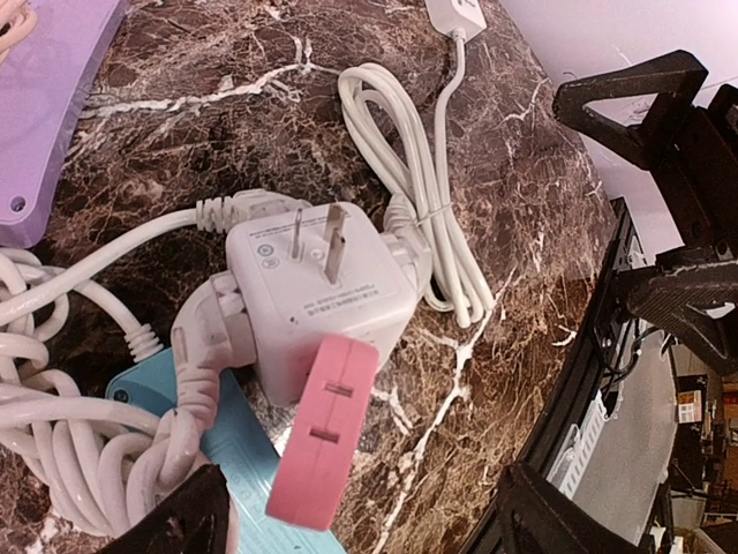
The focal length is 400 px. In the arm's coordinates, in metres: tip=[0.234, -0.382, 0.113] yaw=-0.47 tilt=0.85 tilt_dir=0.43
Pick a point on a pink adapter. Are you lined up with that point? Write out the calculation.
Pink adapter: pixel (314, 470)
Where the gripper would land if it went straight down: (269, 444)
Error right in the picture ≈ -0.016 m (as if seen from straight overhead; perspective puts the point's pixel right of the landing spot)
Error up in the picture ≈ 0.008 m (as if seen from straight overhead; perspective puts the point's pixel below the landing spot)
Picture right, in the arm's axes = (cos(yaw), sin(yaw)) = (cos(-0.47), sin(-0.47)) = (0.892, -0.453)
Picture up, in the arm's axes = (-sin(yaw), cos(yaw)) = (0.453, 0.892)
Move = error right × picture right + error up × picture up = -0.016 × (0.892, -0.453) + 0.008 × (0.453, 0.892) = (-0.011, 0.014) m
New position = tip + move = (0.234, -0.382) + (-0.011, 0.014) = (0.223, -0.368) m
Length of the move = √((-0.011)² + 0.014²) = 0.018 m
Lined up (within 0.02 m)? 0.018 < 0.02, so yes
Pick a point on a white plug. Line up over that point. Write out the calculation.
White plug: pixel (452, 16)
Where the gripper would land if it went straight down: (269, 444)
Error right in the picture ≈ 0.153 m
Error up in the picture ≈ 0.327 m
Picture right, in the arm's axes = (cos(yaw), sin(yaw)) = (cos(-0.47), sin(-0.47)) = (0.892, -0.453)
Picture up, in the arm's axes = (-sin(yaw), cos(yaw)) = (0.453, 0.892)
Move = error right × picture right + error up × picture up = 0.153 × (0.892, -0.453) + 0.327 × (0.453, 0.892) = (0.285, 0.222) m
New position = tip + move = (0.234, -0.382) + (0.285, 0.222) = (0.519, -0.160) m
Length of the move = √(0.285² + 0.222²) = 0.361 m
Lined up before moving (within 0.02 m)? 0.361 ≥ 0.02, so no
